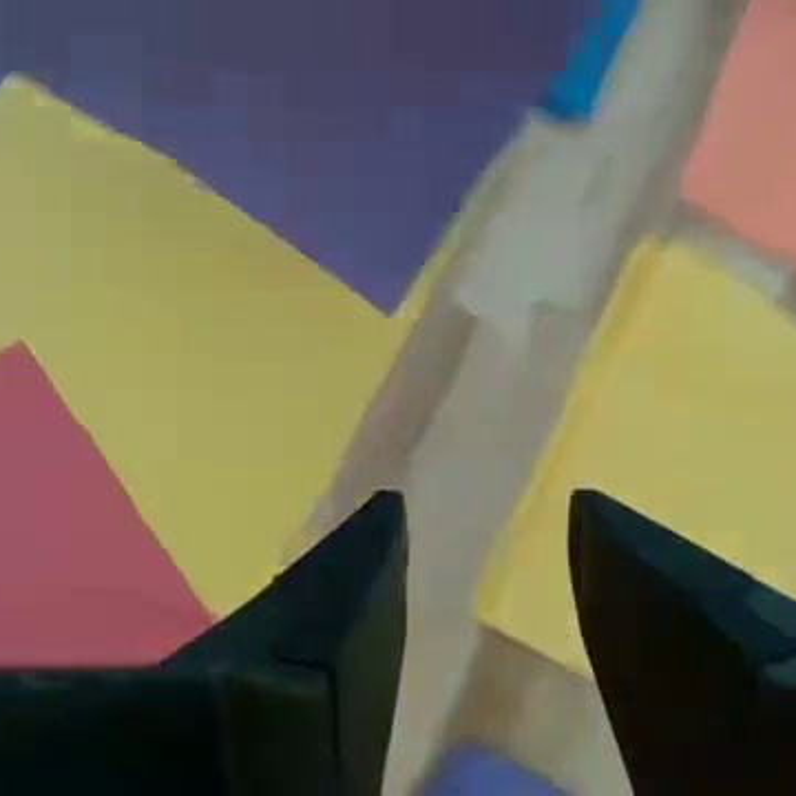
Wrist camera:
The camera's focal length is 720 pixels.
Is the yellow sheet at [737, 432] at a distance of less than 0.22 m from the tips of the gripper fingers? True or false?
false
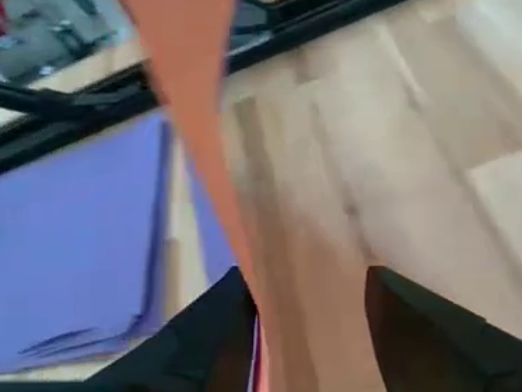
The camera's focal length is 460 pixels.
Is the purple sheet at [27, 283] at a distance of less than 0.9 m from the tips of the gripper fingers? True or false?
true
